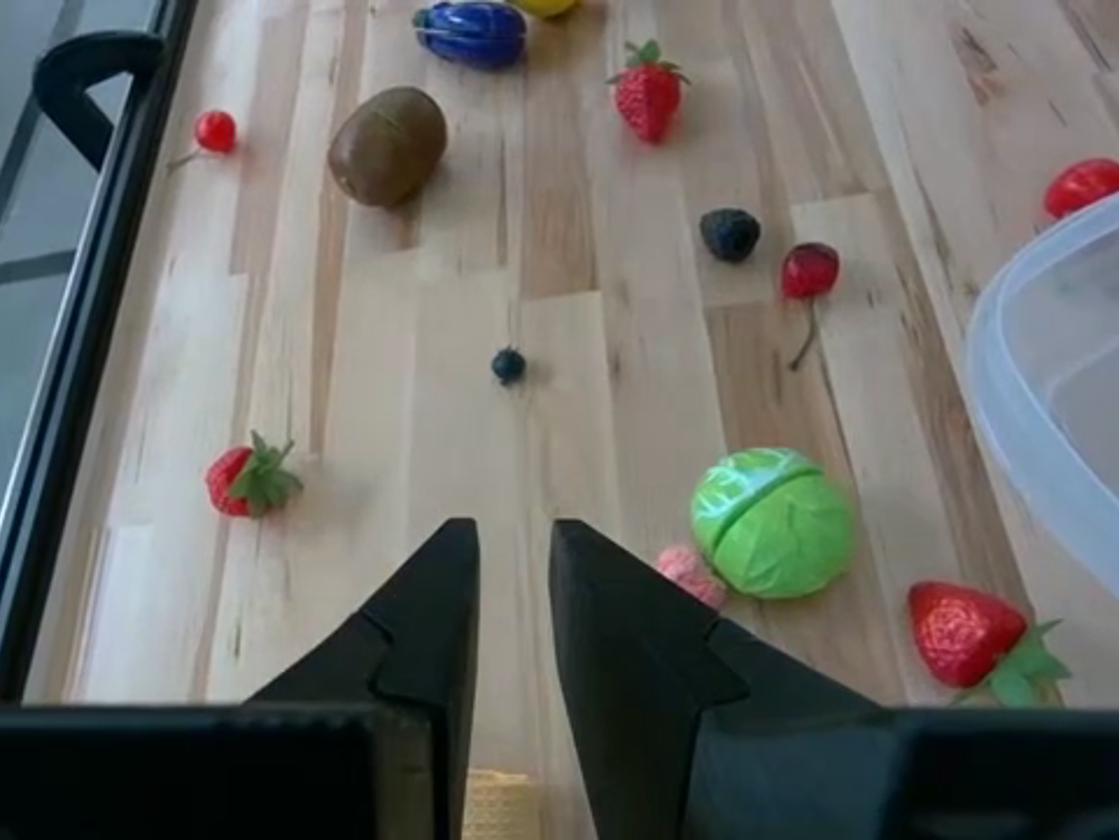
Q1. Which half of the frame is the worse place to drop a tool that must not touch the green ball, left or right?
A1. right

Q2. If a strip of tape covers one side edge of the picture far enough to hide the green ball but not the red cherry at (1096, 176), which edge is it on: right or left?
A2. left

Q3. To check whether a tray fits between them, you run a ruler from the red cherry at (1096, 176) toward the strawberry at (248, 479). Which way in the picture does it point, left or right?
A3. left

